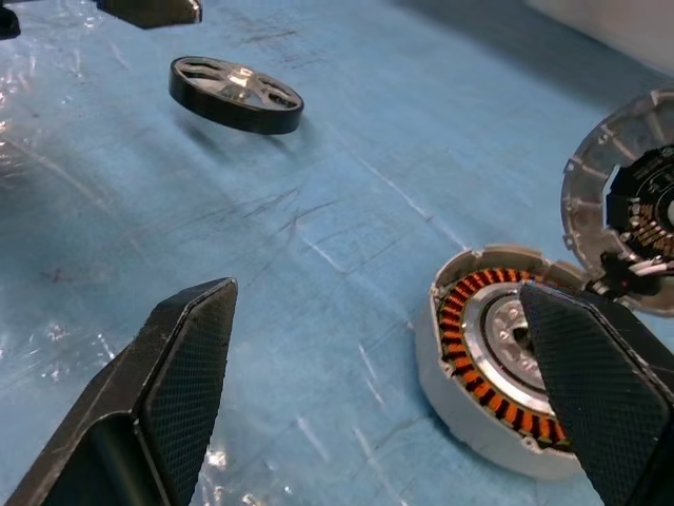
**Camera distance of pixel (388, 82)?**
36.0 centimeters

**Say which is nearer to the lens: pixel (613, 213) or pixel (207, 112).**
pixel (613, 213)

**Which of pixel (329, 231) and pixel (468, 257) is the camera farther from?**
pixel (329, 231)

